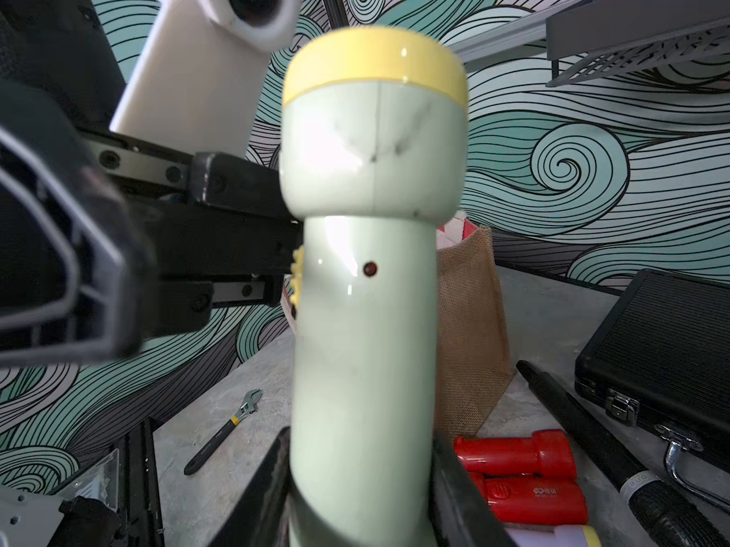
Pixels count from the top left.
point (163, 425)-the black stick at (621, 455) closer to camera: black stick at (621, 455)
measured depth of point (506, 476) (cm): 34.4
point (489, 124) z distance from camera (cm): 56.6
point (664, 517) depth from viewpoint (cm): 27.0
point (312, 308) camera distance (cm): 8.0
